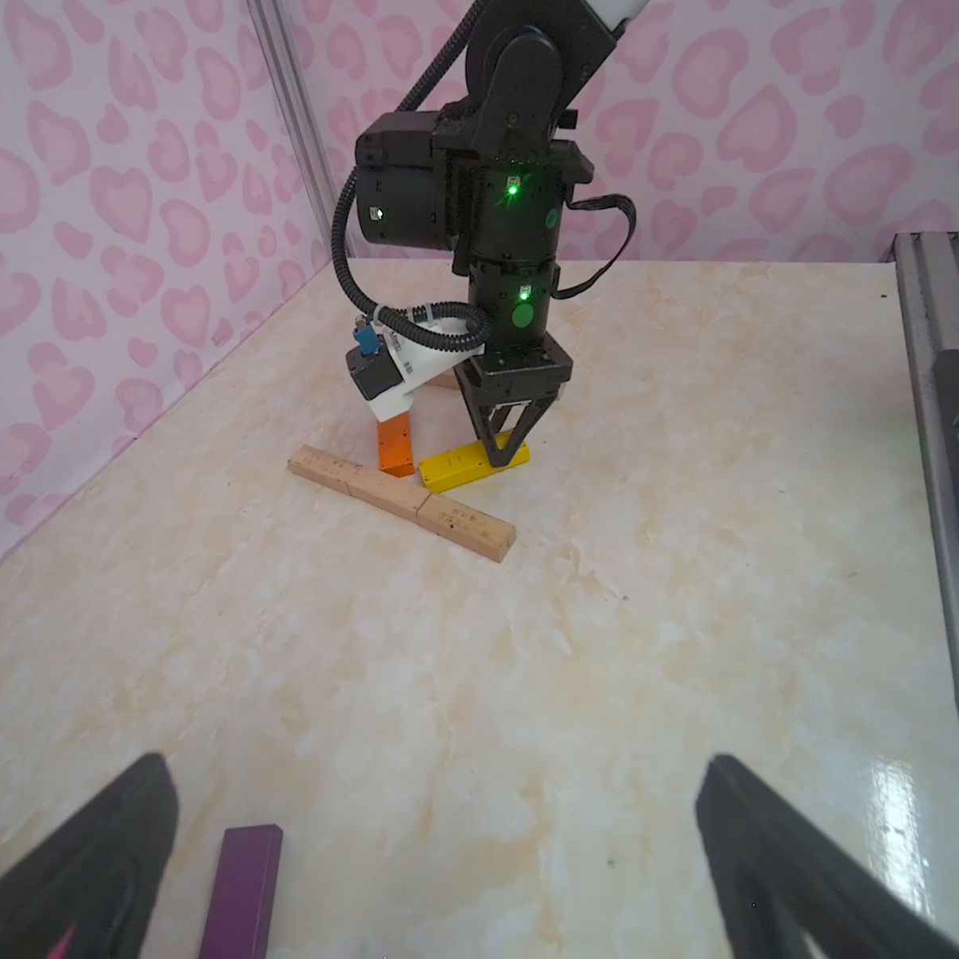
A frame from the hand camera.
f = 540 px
| TCP correction for the purple block at x=242, y=891 | Left: 97 millimetres / down: 210 millimetres. |
| sideways move to the yellow block at x=461, y=467 | Right: 22 millimetres. |
| the orange block at x=395, y=443 L/R of the jaws | Left. |
| fingers to the orange block at x=395, y=443 forward along the gripper's axis | 384 millimetres. |
